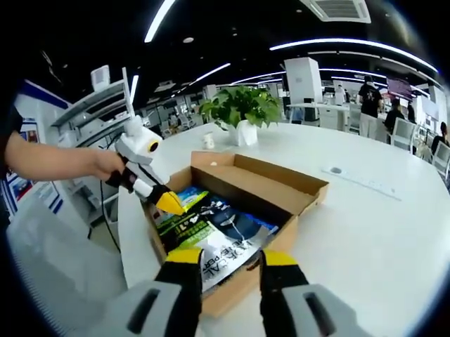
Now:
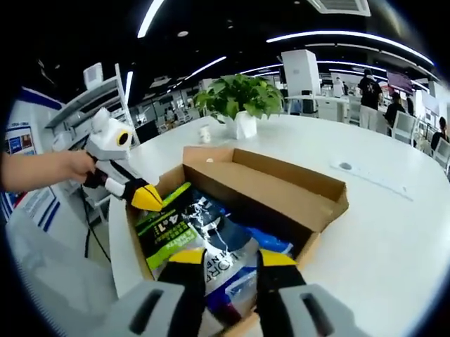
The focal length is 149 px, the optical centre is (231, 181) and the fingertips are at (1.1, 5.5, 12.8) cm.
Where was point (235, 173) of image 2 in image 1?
[238, 175]
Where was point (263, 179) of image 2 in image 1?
[261, 181]
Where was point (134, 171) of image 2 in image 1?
[157, 177]
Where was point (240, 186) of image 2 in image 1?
[239, 183]
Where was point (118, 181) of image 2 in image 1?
[147, 183]
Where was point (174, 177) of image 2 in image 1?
[182, 176]
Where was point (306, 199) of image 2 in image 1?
[295, 195]
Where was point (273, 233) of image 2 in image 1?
[264, 219]
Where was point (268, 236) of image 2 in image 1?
[261, 223]
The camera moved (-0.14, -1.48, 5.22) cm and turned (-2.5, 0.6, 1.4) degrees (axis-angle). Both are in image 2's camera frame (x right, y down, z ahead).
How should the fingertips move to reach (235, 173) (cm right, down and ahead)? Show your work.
Same point in image 1: (238, 175)
Lens distortion: small
Corrected for the turn = (238, 175) rotated by (2.5, -0.6, -1.4) degrees = (236, 168)
Parallax in y = 168 - 173 = -5 px, too small to triangulate
Depth by eye ≈ 29.3 cm
Right of the camera = (x - centre x) × depth / focal length = (235 - 231) × 29.3 / 149 = 0.8 cm
Down from the camera = (y - centre y) × depth / focal length = (173 - 181) × 29.3 / 149 = -1.6 cm
Offset = (right, down, depth) - fingertips = (0.8, -1.6, 29.3) - (1.1, 5.5, 12.8) = (-0.3, -7.1, 16.5) cm
If I closed now, would that point be between the fingertips? no
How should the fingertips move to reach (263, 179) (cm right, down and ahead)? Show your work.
Same point in image 1: (261, 181)
Lens distortion: small
Corrected for the turn = (261, 181) rotated by (2.5, -0.6, -1.4) degrees = (259, 174)
Parallax in y = 174 - 179 = -5 px, too small to triangulate
Depth by eye ≈ 28.7 cm
Right of the camera = (x - centre x) × depth / focal length = (263 - 231) × 28.7 / 149 = 6.2 cm
Down from the camera = (y - centre y) × depth / focal length = (179 - 181) × 28.7 / 149 = -0.4 cm
Offset = (right, down, depth) - fingertips = (6.2, -0.4, 28.7) - (1.1, 5.5, 12.8) = (5.1, -5.9, 15.9) cm
If I closed now, would that point be between the fingertips? no
